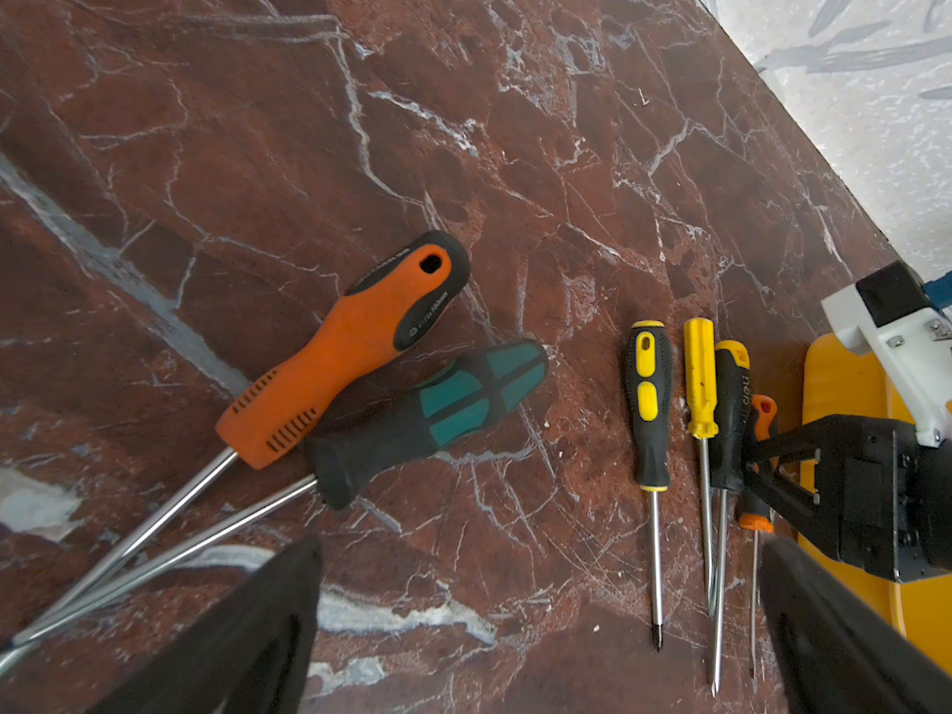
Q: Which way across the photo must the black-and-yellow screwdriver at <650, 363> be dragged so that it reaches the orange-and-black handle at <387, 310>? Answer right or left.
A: left
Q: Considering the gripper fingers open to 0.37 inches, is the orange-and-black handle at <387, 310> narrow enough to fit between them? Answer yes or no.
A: no
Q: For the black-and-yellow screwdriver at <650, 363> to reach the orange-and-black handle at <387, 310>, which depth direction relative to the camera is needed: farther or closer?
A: closer
